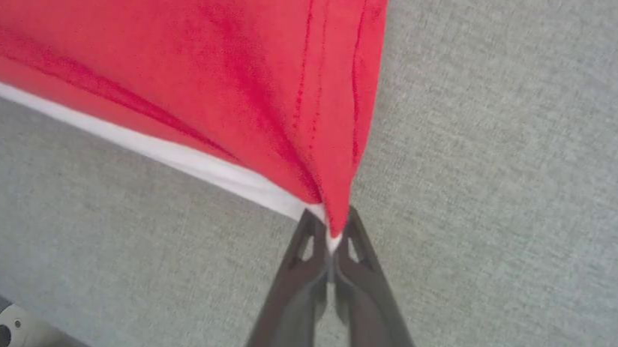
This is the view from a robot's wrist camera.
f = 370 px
[request] What's the range from the camera to the surface at (x=433, y=288) (inches)?
[reply] Estimated at 5.3 in.
[request] From the surface at (x=141, y=263), how far is the surface at (x=49, y=246) (inches)?
[reply] That's roughly 1.7 in.
[request] Estimate depth: the surface at (x=49, y=246). [inches]
[reply] Around 6.2 in.
